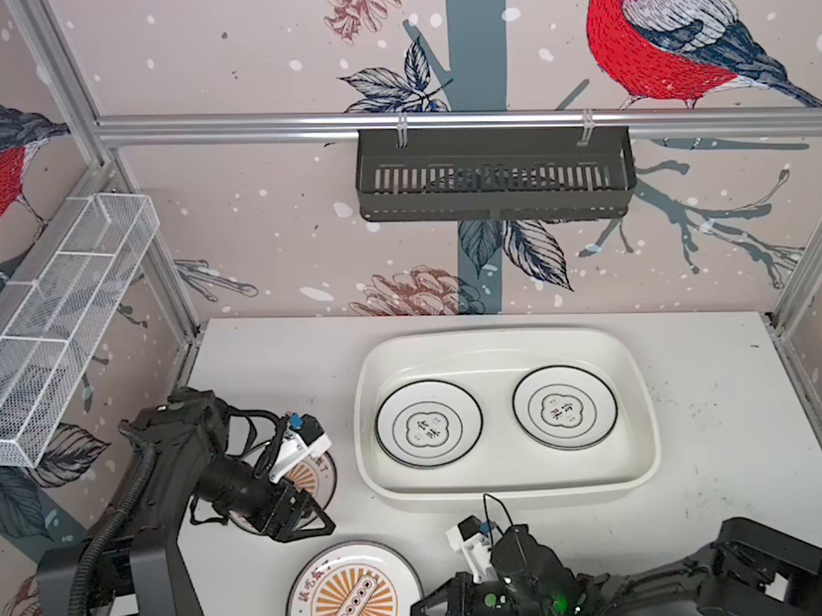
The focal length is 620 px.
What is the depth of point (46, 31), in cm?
82.7
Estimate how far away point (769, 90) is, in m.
0.932
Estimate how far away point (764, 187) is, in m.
1.055
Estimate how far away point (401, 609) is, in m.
0.826
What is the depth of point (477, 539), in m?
0.815
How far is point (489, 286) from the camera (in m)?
1.227
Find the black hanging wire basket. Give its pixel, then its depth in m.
(450, 173), 1.081 m
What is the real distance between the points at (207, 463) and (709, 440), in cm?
81.7
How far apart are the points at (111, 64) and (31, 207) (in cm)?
24.1
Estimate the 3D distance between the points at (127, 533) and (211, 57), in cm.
71.7
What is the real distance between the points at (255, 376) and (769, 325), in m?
1.010
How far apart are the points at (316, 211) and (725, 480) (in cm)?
82.1
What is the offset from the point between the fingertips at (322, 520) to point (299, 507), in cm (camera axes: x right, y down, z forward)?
-1.0, -3.5, -8.4
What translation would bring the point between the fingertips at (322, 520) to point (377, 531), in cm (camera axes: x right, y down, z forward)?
5.8, 4.7, 12.7
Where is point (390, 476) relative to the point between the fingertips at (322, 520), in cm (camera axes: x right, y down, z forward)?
7.5, -3.1, 16.8
